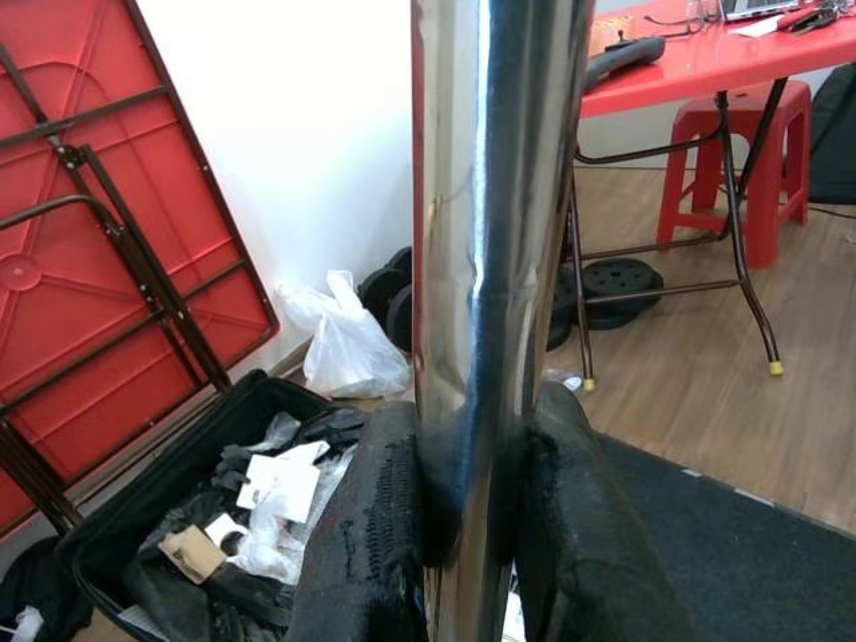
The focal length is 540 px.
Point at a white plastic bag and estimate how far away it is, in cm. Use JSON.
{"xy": [352, 360], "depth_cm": 137.7}
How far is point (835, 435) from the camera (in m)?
1.061
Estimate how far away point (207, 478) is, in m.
0.995
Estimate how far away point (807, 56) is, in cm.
74.9
